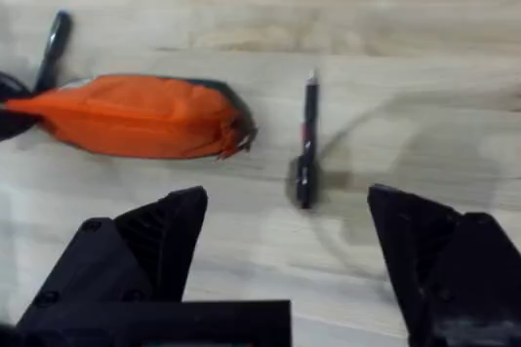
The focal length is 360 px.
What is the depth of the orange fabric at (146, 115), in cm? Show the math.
Physical size ≈ 21.4 cm
Endpoints: (7, 108), (236, 121)
Size in pixels = √((236 - 7)² + (121 - 108)²) = 229 px
Distance = focal length × physical size / size in pixels = 360 × 21.4 / 229 = 33.6 cm
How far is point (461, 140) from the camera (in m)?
0.337
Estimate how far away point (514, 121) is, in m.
0.325
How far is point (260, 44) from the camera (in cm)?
37.1
